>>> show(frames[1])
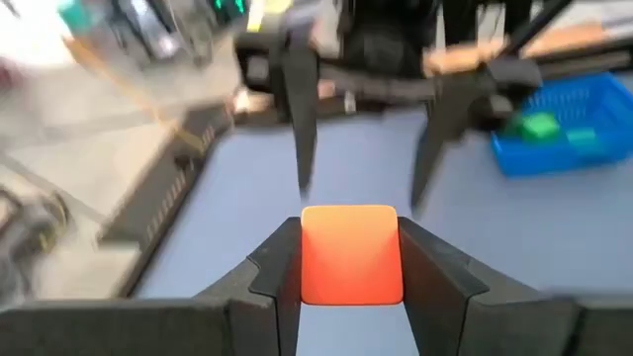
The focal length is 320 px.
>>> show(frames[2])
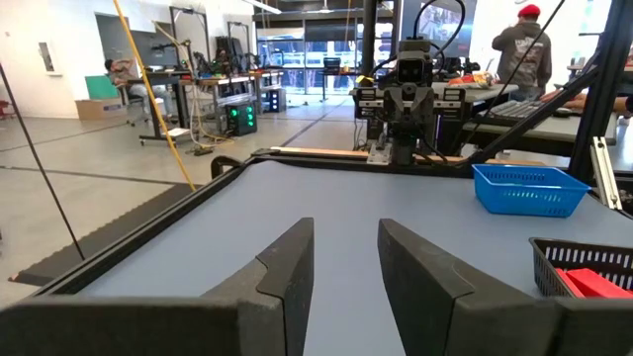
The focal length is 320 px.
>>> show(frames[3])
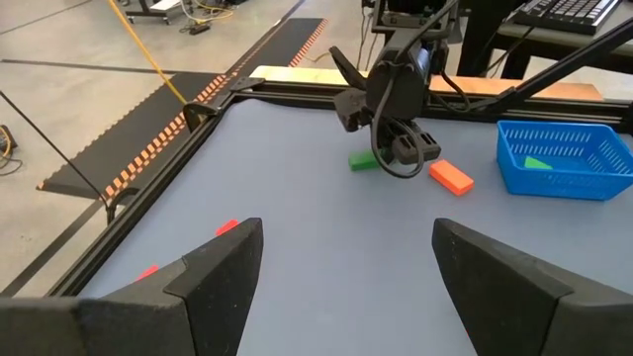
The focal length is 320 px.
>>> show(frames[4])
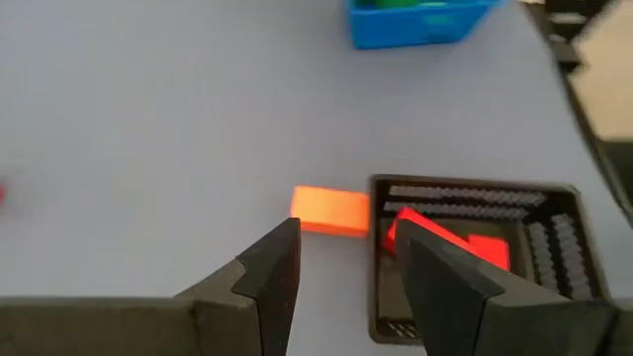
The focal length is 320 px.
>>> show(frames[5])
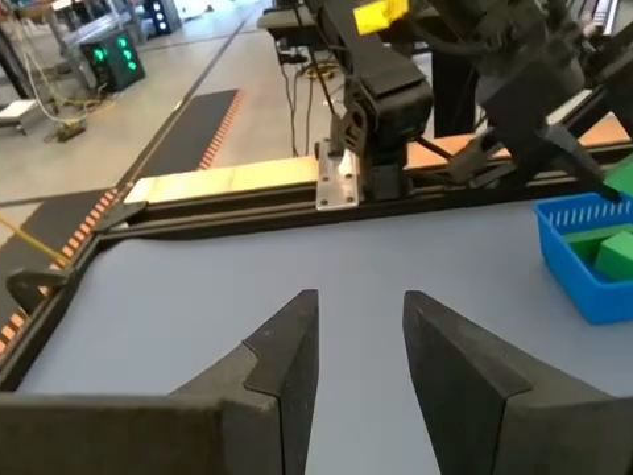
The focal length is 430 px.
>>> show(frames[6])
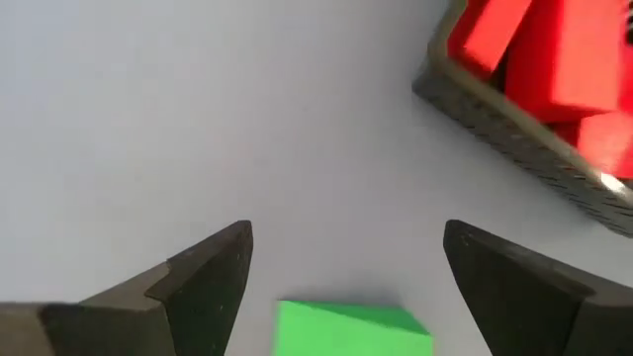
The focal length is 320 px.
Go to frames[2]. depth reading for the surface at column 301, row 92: 551.0 centimeters
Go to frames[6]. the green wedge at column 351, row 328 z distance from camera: 13.2 centimeters
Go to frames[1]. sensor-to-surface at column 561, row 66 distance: 50.0 centimeters
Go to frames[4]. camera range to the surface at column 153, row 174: 29.3 centimeters
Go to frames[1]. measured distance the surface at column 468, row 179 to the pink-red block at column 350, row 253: 37.6 centimeters
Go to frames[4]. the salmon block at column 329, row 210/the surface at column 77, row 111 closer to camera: the salmon block at column 329, row 210
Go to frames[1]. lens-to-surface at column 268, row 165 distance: 57.8 centimeters
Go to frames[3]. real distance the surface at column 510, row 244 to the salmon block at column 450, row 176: 11.9 centimeters
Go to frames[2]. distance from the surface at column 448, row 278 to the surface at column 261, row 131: 520.9 centimeters
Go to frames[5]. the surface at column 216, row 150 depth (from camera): 286.9 centimeters
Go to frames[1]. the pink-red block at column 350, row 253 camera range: 9.5 centimeters
